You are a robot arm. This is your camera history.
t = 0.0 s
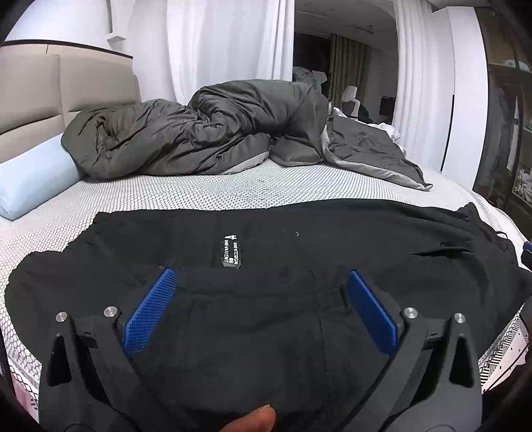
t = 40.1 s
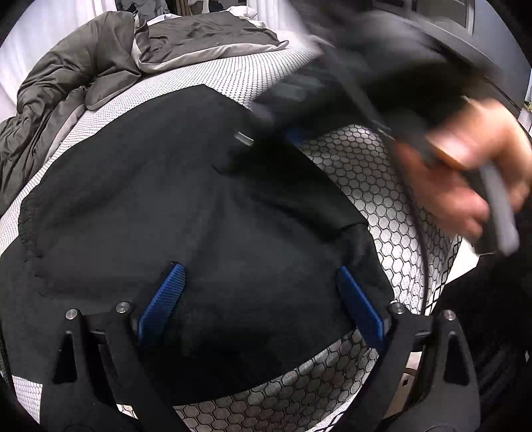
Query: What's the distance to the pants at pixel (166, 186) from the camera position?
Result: 158 mm.
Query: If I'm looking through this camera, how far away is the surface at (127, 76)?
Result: 426 mm.
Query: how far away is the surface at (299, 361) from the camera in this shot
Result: 91 mm.
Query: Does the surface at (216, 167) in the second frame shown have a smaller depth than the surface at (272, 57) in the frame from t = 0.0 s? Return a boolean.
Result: True
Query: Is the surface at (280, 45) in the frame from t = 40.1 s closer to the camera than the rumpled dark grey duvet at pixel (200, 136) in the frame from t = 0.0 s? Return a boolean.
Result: True
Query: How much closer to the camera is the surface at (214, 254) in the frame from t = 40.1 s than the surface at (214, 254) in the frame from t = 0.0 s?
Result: 162 mm.
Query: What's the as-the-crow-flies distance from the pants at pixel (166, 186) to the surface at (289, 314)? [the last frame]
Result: 134 mm.
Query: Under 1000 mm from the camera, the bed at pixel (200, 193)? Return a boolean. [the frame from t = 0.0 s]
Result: True
